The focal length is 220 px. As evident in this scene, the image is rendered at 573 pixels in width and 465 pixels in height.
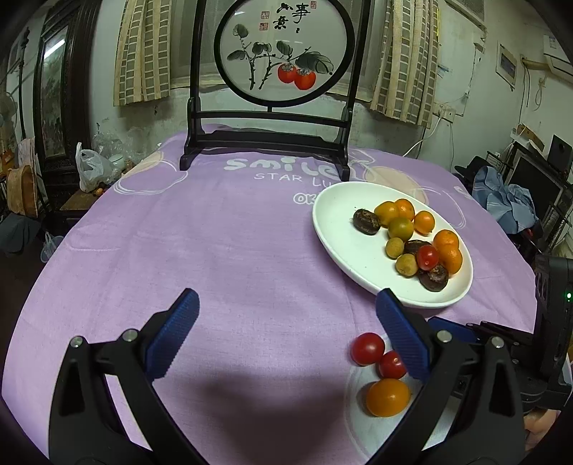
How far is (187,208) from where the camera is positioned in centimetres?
30.1

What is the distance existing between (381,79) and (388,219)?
825mm

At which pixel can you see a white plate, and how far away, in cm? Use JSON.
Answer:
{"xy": [340, 243], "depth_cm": 27.4}

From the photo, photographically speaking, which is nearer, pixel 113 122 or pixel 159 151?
pixel 159 151

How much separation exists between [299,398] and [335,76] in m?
0.47

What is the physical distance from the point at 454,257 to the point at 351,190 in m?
0.20

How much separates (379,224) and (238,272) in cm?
20.0

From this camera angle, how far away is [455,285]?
0.728 feet

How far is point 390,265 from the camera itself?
0.26 m

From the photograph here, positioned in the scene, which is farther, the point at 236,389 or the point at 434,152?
the point at 434,152

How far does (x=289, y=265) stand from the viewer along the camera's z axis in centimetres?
24.8

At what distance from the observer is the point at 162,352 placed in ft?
0.22

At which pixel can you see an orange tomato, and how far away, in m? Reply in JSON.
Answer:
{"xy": [388, 397], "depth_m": 0.115}

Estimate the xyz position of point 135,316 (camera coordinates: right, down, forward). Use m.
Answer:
(-0.147, 0.087, 0.164)

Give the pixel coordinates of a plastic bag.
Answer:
[93,168]

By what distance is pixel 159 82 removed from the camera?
2.439 feet

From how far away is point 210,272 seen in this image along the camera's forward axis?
0.22 metres

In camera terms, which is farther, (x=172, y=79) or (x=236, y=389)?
(x=172, y=79)

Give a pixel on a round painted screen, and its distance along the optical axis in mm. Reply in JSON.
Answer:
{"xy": [283, 72], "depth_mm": 361}

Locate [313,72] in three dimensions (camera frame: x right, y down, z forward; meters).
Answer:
(0.052, -0.297, 0.344)

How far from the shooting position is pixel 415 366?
0.200 feet
